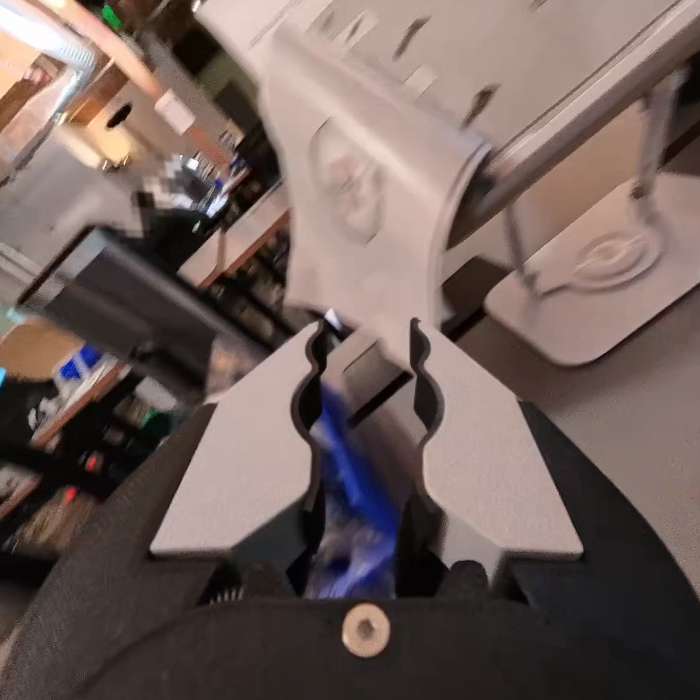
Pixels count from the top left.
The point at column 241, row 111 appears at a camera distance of 394 centimetres.
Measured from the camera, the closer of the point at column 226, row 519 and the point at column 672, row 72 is the point at column 226, row 519.
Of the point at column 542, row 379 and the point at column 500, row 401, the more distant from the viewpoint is the point at column 542, row 379.
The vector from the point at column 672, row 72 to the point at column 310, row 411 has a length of 37 centimetres.
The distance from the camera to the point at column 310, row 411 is 10 centimetres.
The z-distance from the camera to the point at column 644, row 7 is 25 centimetres.
